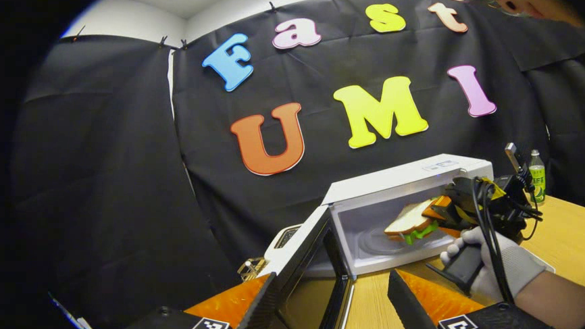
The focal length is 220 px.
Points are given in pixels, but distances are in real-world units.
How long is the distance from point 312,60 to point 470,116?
2.562 ft

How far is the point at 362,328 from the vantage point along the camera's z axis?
0.287 meters

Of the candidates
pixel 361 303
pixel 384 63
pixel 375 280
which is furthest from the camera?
pixel 384 63

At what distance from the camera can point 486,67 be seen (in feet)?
2.075

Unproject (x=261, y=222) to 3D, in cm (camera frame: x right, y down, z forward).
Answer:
(-14.3, 27.9, 89.5)

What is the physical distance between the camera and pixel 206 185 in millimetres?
932

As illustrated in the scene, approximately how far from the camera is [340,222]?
1.569 feet

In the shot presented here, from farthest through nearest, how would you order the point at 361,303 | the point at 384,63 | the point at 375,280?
the point at 384,63, the point at 375,280, the point at 361,303

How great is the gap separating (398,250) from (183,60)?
141.0 centimetres

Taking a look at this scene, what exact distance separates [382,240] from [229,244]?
70.2 cm

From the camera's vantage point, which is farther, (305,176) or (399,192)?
(305,176)

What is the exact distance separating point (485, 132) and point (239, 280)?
1432mm

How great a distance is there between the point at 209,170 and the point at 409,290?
3.148 ft

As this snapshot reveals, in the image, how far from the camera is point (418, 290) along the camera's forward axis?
0.086m

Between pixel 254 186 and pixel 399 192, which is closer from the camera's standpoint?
pixel 399 192

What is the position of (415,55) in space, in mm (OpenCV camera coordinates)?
(545, -616, 788)

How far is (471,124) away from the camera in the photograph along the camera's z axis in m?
0.709

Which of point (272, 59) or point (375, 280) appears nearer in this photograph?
point (375, 280)

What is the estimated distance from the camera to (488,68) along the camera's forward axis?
2.067ft

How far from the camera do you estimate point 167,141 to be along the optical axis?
2.914ft

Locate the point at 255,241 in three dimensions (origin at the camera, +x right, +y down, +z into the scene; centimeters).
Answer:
(-18.3, 39.4, 93.0)

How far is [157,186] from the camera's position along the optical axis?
0.787m

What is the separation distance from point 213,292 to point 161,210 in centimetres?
46.5
